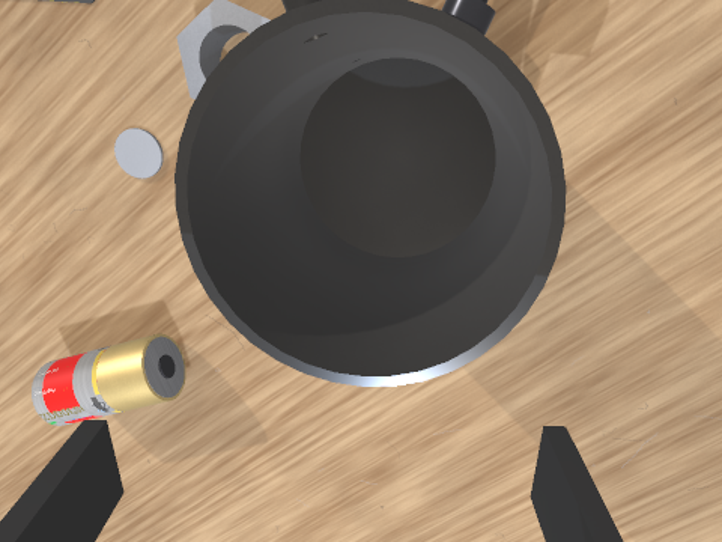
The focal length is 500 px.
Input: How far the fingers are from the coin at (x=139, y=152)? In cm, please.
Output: 17.8 cm
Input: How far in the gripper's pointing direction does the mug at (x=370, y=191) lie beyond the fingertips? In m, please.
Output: 0.130 m
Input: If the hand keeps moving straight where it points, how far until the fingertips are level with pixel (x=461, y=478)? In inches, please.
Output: 4.6 in
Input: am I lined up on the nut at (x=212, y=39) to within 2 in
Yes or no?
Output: no
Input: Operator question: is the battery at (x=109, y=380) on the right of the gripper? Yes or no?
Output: no
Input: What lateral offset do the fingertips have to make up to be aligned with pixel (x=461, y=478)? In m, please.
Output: 0.054 m right
